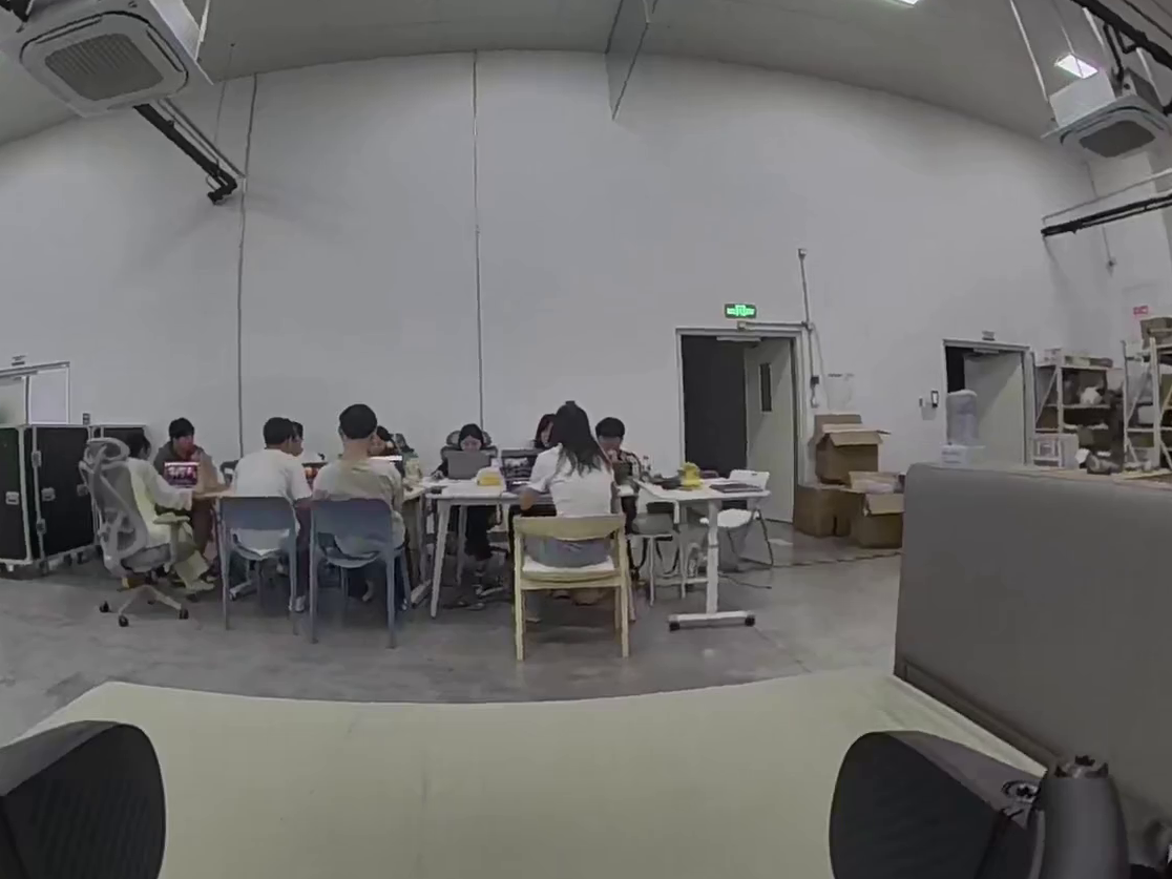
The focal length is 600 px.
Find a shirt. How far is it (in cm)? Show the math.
Position in the image: (577, 490)
Opposite edges: (530, 474), (613, 496)
Size in the image = √((613 − 530)² + (496 − 474)²) = 86 px
Actual size ≈ 42.7 cm
Depth = focal length × actual size ÷ size in the image = 600 × 42.7 ÷ 86 = 297.9 cm
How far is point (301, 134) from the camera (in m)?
5.947
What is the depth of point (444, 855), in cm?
74.1
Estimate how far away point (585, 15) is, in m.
5.340
